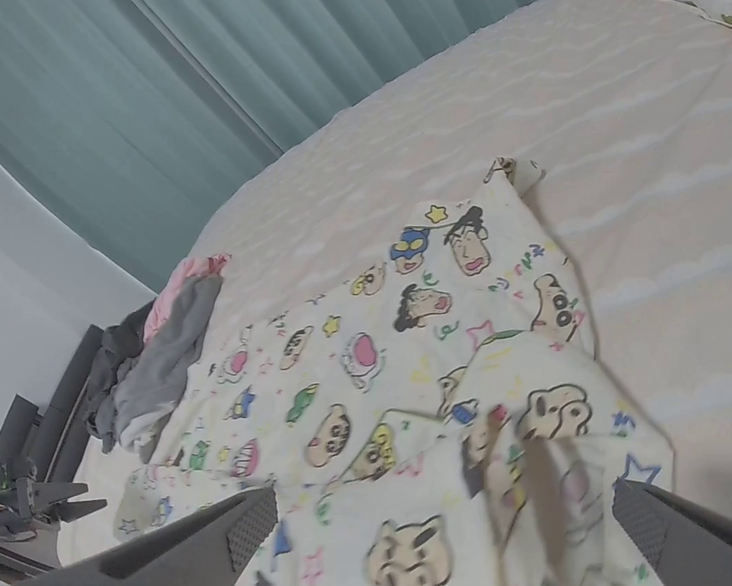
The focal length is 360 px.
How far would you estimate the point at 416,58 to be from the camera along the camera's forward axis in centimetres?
126.0

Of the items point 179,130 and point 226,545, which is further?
point 179,130

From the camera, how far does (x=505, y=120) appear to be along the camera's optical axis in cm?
40.8

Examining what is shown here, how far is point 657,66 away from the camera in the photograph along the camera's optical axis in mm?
281

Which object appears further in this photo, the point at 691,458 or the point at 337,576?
the point at 337,576

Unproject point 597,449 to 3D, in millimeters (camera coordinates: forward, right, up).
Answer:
(137, 107, -75)

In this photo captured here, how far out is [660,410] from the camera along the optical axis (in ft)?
0.438

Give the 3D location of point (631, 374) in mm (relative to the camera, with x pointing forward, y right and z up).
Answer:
(156, 142, -44)

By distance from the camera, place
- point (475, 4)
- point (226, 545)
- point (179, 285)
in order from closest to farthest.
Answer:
point (226, 545) → point (179, 285) → point (475, 4)

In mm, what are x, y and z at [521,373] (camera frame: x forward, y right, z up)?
(182, 85, -45)

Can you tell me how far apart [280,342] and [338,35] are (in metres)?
1.328

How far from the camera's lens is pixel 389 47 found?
1245mm

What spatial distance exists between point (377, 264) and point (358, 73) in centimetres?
129.9

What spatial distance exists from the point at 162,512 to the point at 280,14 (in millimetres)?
1565

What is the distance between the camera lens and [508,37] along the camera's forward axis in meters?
0.663

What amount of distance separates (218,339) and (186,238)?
1.835m

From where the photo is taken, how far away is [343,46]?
1.266 m

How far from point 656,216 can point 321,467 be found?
31.3cm

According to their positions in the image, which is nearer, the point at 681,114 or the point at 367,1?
the point at 681,114

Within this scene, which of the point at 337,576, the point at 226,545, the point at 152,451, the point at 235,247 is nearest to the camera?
the point at 226,545

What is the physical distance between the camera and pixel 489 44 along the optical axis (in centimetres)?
70.7

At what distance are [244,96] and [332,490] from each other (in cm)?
168.3

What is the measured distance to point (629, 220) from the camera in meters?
0.208
